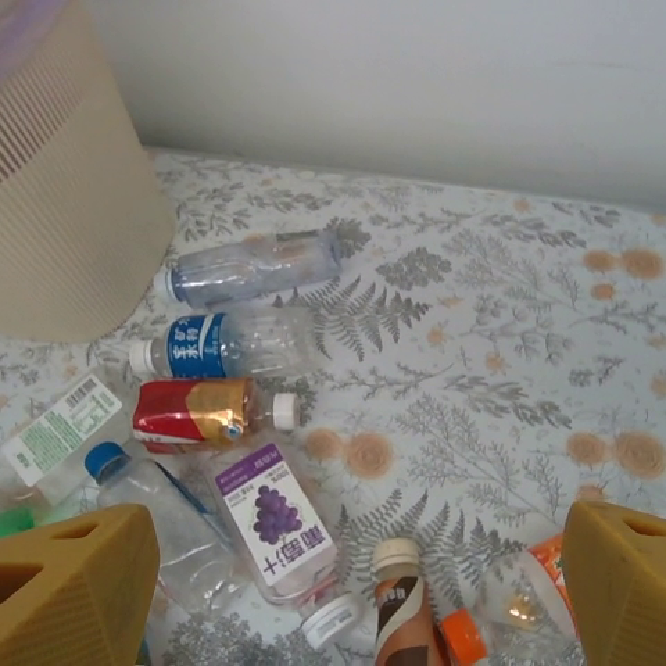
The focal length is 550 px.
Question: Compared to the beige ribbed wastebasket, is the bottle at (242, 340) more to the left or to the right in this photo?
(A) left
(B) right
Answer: B

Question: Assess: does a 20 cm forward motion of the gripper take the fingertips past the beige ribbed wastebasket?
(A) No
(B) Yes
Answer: A

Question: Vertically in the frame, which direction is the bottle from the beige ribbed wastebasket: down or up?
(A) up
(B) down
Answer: B

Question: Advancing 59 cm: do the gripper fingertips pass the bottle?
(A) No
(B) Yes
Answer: B

